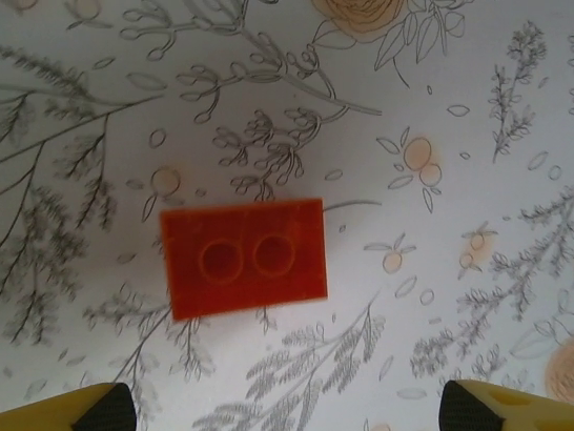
the square orange plastic brick at (244, 255) broader than 6 cm nope
So how long's the square orange plastic brick at (244, 255) (centimetres)? approximately 4.7 cm
